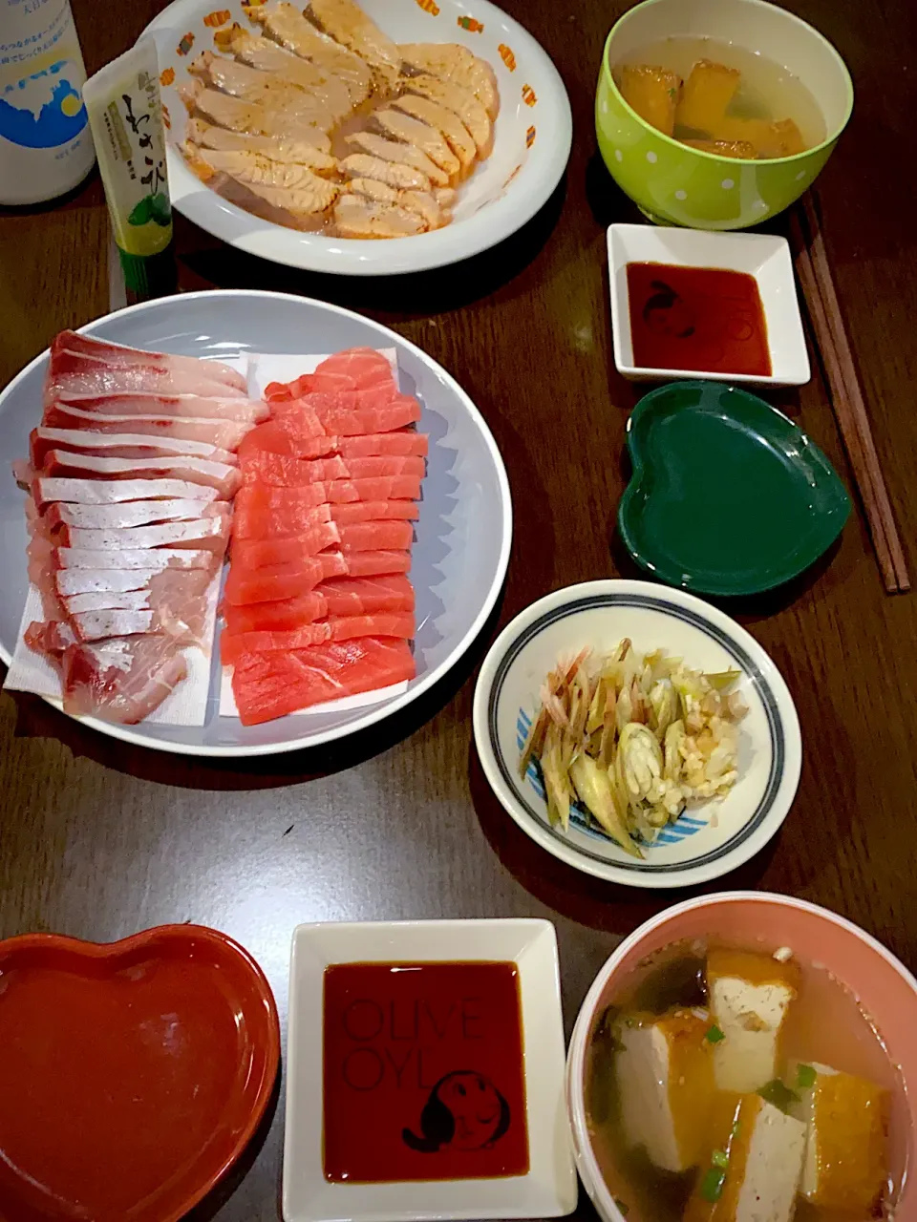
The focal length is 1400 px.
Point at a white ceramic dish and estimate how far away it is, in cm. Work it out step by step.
Position in the image: (649, 632)
Opposite edges: (504, 629), (778, 828)
Size in pixels = √((778 - 504)² + (828 - 629)²) = 339 px
Actual size ≈ 14.5 cm
Distance = focal length · actual size / size in pixels = 1400 · 14.5 / 339 = 59.9 cm
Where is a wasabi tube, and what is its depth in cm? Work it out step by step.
Position in the image: (135, 165)
Opposite edges: (120, 55), (149, 295)
Size in pixels = √((149 - 120)² + (295 - 55)²) = 242 px
Actual size ≈ 10.9 cm
Distance = focal length · actual size / size in pixels = 1400 · 10.9 / 242 = 63.1 cm
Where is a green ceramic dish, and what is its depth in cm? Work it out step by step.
Position in the image: (725, 492)
Opposite edges: (628, 428), (821, 553)
Size in pixels = √((821 - 628)² + (553 - 428)²) = 230 px
Actual size ≈ 11.0 cm
Distance = focal length · actual size / size in pixels = 1400 · 11.0 / 230 = 67.0 cm
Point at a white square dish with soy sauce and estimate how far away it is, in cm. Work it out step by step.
Position in the image: (706, 305)
Opposite edges: (610, 276), (803, 340)
Size in pixels = √((803 - 610)² + (340 - 276)²) = 203 px
Actual size ≈ 10.5 cm
Distance = focal length · actual size / size in pixels = 1400 · 10.5 / 203 = 72.4 cm
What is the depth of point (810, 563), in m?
0.653
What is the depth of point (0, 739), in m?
0.602
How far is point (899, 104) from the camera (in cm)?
83.6
